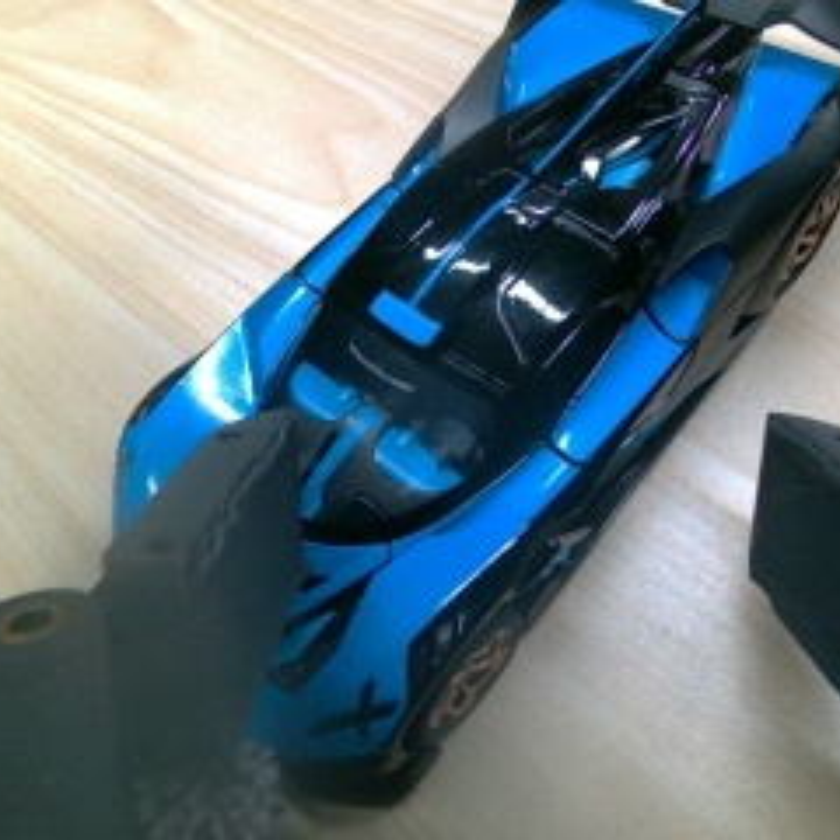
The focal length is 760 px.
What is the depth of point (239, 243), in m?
0.167
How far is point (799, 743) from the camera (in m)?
0.103
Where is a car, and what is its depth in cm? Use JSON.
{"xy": [491, 344], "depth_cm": 10.4}
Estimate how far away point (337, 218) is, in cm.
16.4
